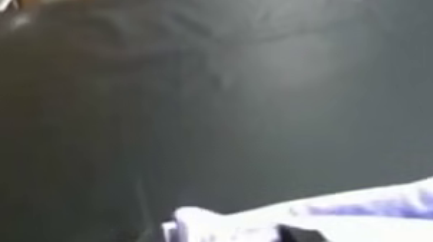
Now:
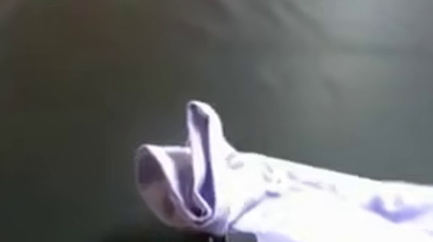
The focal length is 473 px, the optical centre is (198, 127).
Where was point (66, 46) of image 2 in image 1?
out of view
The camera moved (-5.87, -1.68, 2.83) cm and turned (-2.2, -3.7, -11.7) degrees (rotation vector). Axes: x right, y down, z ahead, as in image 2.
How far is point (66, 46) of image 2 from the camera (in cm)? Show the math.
Match in image 1: out of view, so can't triangulate
Estimated depth ≈ 46.9 cm
